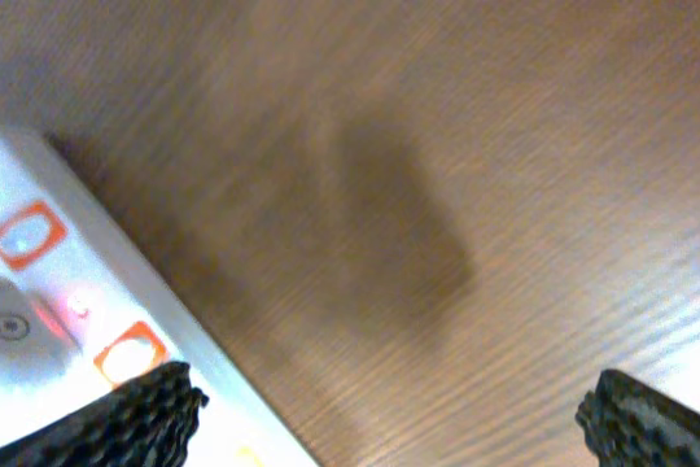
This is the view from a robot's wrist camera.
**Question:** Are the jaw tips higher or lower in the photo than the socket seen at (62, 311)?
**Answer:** The jaw tips are lower in the photo.

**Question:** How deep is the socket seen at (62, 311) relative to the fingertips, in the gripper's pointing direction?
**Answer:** 45 mm along the approach axis.

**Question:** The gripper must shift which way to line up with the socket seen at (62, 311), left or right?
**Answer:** The socket seen at (62, 311)? left.

